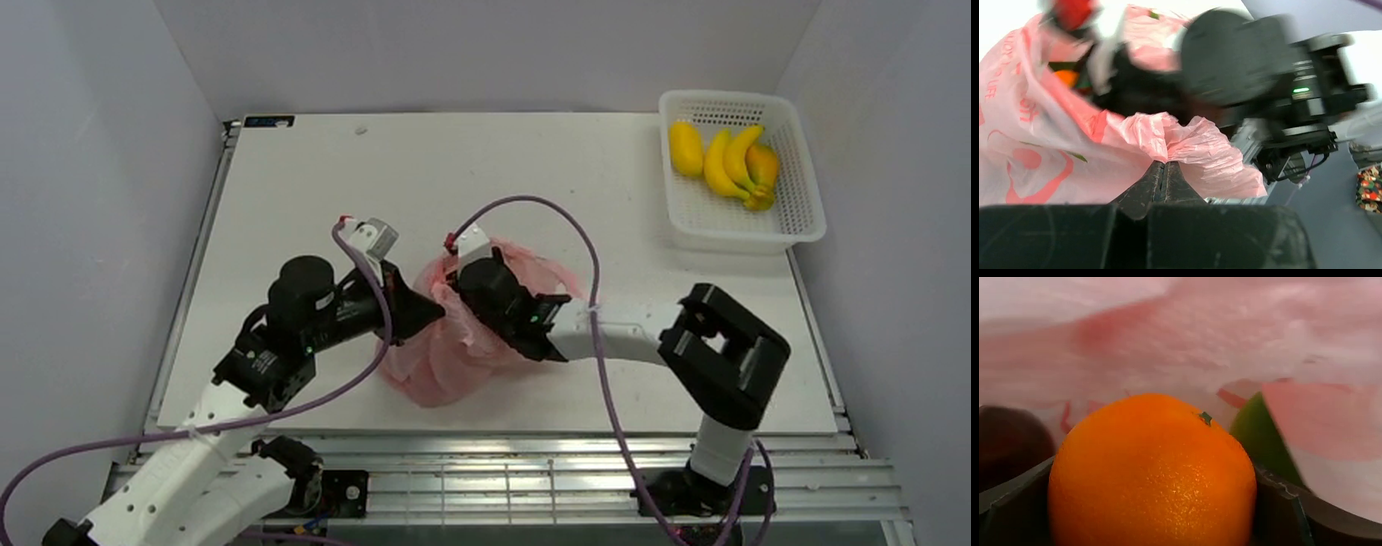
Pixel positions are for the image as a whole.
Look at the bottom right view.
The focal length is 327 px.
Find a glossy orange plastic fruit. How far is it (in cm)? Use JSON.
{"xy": [1152, 489], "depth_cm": 9.2}
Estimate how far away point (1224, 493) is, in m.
0.097
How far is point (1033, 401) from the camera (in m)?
0.212
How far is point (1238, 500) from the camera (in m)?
0.100
